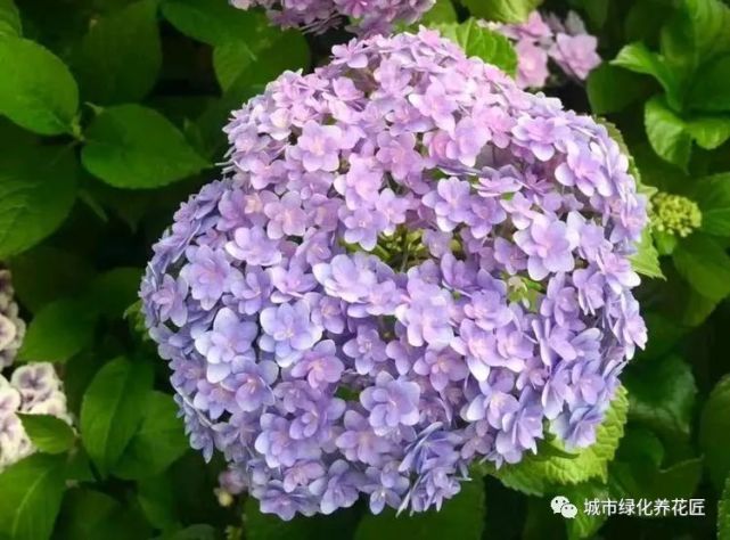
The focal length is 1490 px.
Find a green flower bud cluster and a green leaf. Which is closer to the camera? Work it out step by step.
Green flower bud cluster: pixel (674, 214), depth ≈ 67.2 cm
Green leaf: pixel (574, 466), depth ≈ 59.2 cm
Comparison: 59.2 < 67.2
Closer to the camera: green leaf
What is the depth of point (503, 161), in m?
0.513
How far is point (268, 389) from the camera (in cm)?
48.2
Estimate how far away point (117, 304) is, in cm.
66.3
